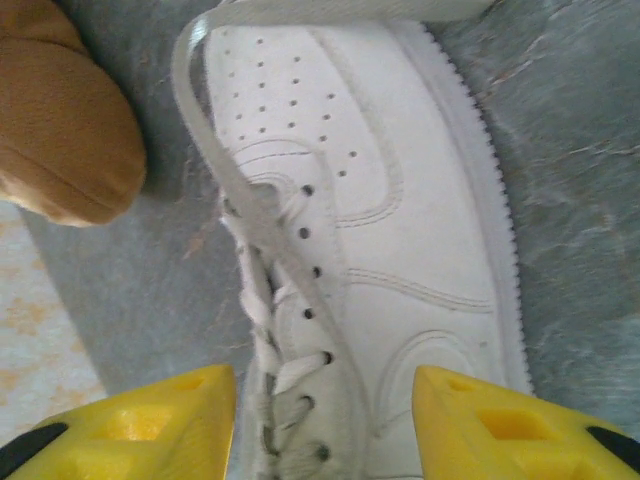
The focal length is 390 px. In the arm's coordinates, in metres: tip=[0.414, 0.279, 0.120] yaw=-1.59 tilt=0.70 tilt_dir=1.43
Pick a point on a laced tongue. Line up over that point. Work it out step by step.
Laced tongue: pixel (285, 350)
Spot straight below the gripper: (409, 311)
Gap right in the picture ~ -0.027 m
Gap up in the picture ~ -0.011 m
Picture right, in the arm's axes = (cos(yaw), sin(yaw)) = (cos(-1.59), sin(-1.59)) = (-0.019, -1.000)
Picture up, in the arm's axes = (-sin(yaw), cos(yaw)) = (1.000, -0.019)
Move = gap right * picture right + gap up * picture up = -0.027 * (-0.019, -1.000) + (-0.011) * (1.000, -0.019) = (-0.010, 0.027) m
Goal = tip + move = (0.414, 0.279) + (-0.010, 0.027) = (0.404, 0.306) m
Distance to move = sqrt((-0.010)**2 + 0.027**2) = 0.029 m
Lined up before moving (within 0.02 m)? 0.029 >= 0.02, so no
